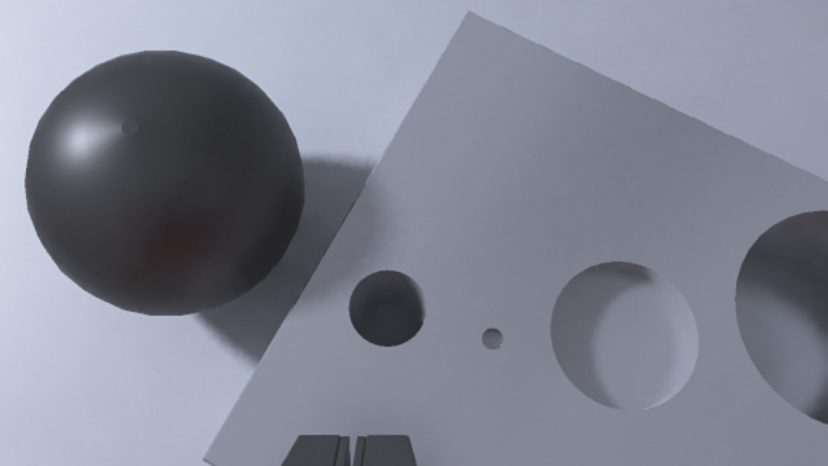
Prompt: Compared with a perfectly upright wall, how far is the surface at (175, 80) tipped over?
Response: About 65 degrees.

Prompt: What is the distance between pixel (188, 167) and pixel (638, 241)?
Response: About 10.8 centimeters.

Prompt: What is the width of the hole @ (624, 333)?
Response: About 3.6 centimeters.

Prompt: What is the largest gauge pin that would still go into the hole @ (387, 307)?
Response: About 1.8 centimeters.

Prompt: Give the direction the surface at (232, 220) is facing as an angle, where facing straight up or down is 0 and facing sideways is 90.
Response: About 50 degrees.

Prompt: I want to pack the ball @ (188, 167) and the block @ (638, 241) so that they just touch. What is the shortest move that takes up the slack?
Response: About 1.1 centimeters.

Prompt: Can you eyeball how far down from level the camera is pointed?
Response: About 72 degrees.

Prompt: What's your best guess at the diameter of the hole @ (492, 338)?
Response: About 0.5 centimeters.

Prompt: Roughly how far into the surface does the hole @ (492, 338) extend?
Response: About 0.4 centimeters.

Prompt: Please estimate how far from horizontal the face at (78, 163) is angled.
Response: About 23 degrees.

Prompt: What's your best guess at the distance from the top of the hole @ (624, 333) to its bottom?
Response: About 0.7 centimeters.

